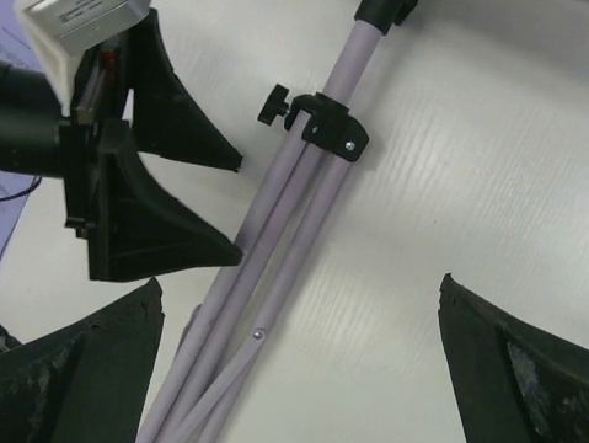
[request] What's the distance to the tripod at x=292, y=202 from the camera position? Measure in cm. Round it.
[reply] 34
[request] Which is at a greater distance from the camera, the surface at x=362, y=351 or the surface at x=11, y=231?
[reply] surface at x=11, y=231
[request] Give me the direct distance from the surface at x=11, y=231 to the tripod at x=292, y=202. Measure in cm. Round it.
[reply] 35
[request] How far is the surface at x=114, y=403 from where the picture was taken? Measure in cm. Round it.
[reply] 11
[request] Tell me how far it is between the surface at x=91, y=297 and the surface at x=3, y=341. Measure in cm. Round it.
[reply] 14
